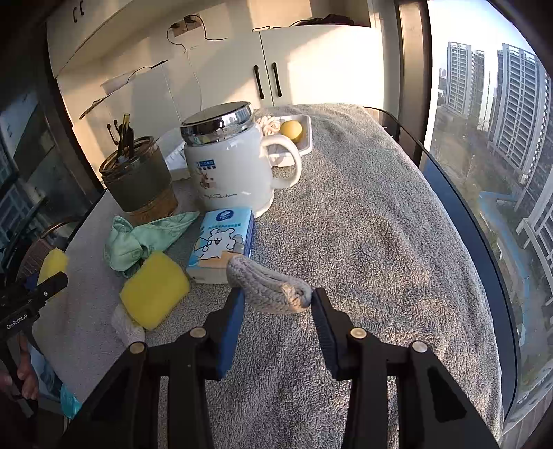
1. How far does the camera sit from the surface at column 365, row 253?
0.182 m.
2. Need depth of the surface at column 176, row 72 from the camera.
0.528 m.
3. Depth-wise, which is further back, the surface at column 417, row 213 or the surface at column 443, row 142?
The surface at column 443, row 142.
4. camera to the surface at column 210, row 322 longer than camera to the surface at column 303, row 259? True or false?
False.
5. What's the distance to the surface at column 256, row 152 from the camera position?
0.190 m.
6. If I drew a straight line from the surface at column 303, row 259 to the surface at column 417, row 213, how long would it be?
0.146 m.
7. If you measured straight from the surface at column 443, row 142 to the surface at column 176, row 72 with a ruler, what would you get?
1.023 m.
